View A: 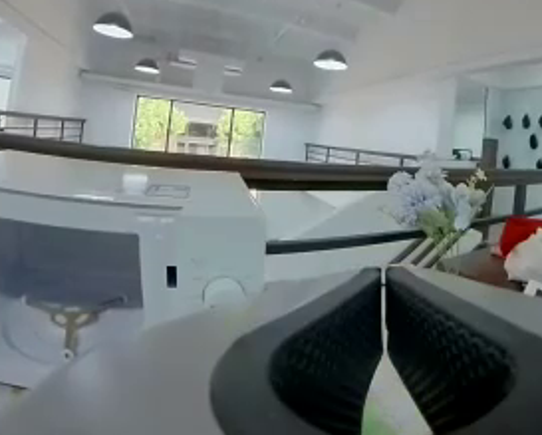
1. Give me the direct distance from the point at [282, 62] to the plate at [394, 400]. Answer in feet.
20.5ft.
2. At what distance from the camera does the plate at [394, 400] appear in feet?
1.2ft.
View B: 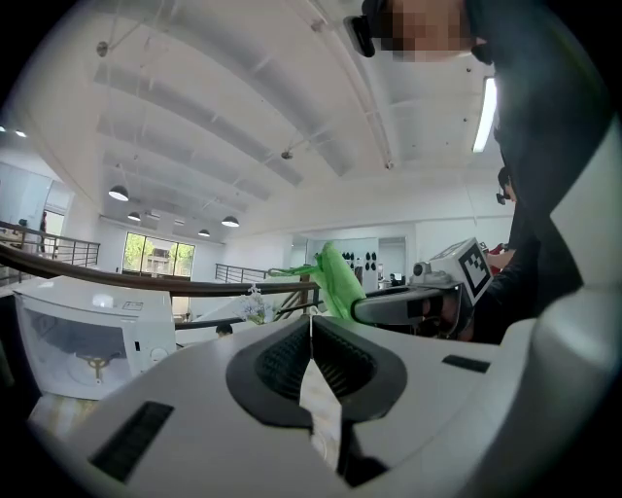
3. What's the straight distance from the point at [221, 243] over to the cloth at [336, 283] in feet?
20.8ft.
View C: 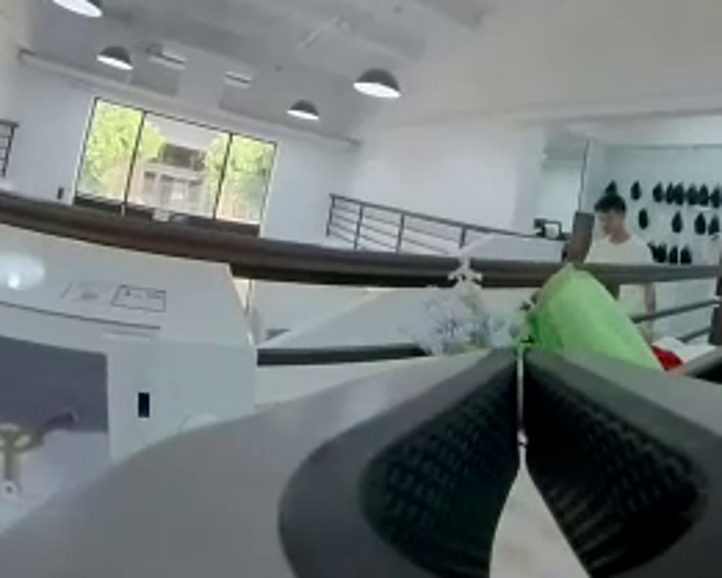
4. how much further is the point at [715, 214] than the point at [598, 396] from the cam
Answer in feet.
10.8ft.
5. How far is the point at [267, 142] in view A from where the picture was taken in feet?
19.5ft.
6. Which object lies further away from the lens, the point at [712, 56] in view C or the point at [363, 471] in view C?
The point at [712, 56] in view C.
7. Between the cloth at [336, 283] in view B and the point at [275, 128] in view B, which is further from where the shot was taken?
The point at [275, 128] in view B.
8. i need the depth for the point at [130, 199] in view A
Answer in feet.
1.0ft.
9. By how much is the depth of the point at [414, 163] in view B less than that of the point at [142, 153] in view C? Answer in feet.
11.6ft.
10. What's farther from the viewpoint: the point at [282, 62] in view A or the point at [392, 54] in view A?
The point at [282, 62] in view A.
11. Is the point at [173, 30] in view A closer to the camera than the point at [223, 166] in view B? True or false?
False.
